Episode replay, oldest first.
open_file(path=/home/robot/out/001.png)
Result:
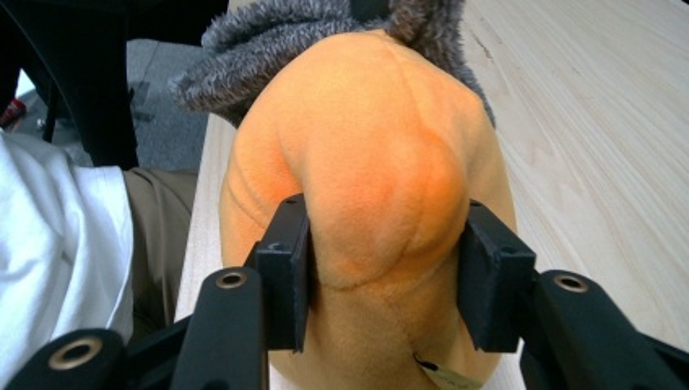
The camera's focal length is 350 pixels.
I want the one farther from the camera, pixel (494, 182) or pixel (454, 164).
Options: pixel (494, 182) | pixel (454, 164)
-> pixel (494, 182)
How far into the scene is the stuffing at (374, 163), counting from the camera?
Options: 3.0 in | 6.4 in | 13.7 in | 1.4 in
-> 3.0 in
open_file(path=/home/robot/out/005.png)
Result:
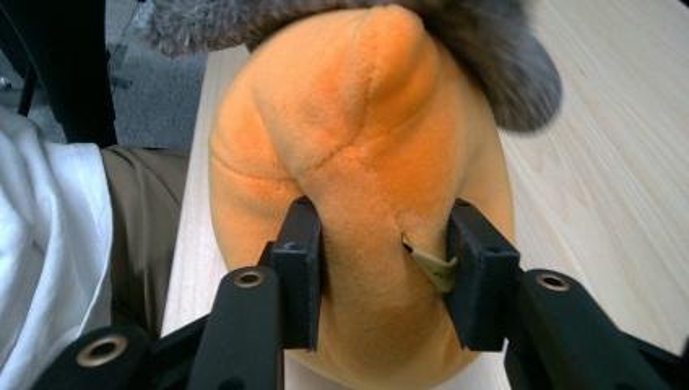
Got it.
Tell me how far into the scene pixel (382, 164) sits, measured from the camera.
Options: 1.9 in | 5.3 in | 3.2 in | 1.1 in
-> 3.2 in
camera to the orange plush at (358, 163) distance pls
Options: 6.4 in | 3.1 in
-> 3.1 in
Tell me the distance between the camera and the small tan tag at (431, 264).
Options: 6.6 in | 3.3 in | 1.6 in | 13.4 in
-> 3.3 in
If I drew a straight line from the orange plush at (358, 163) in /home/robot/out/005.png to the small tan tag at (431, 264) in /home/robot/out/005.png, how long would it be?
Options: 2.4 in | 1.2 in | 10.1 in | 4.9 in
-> 1.2 in
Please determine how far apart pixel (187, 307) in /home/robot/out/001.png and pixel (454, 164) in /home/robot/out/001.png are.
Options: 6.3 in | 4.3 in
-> 6.3 in
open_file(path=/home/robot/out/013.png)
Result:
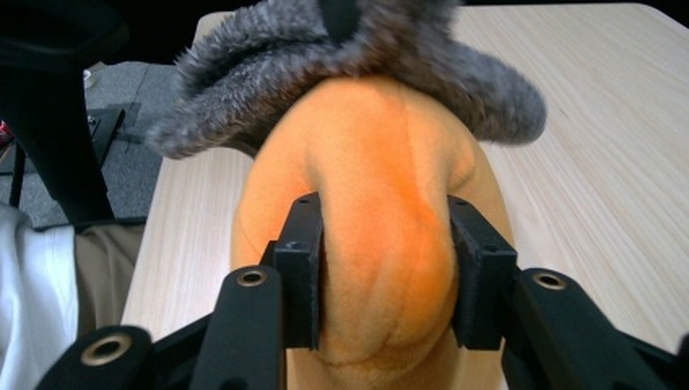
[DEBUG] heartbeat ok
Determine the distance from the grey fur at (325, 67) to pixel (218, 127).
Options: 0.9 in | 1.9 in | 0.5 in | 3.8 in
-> 1.9 in
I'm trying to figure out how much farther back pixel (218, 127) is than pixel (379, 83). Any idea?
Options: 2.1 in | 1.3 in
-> 1.3 in
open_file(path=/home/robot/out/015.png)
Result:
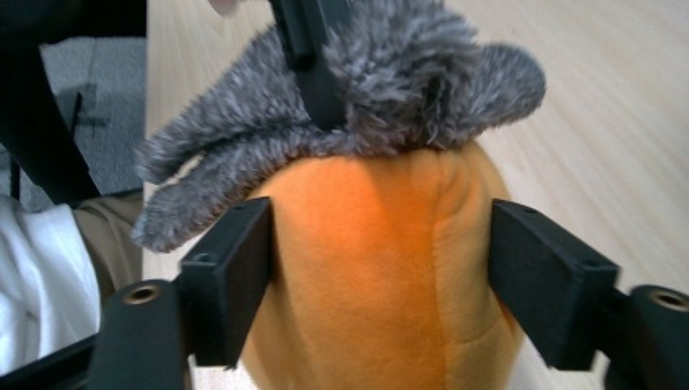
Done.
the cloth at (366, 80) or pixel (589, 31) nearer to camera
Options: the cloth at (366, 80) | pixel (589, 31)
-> the cloth at (366, 80)
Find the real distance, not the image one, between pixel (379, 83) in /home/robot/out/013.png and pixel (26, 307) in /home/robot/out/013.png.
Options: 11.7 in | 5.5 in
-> 11.7 in
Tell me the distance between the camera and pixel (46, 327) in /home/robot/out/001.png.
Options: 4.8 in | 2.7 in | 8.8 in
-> 8.8 in
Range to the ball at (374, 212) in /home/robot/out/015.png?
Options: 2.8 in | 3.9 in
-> 3.9 in
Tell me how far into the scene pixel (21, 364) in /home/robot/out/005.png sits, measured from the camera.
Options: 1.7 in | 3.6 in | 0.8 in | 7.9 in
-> 7.9 in
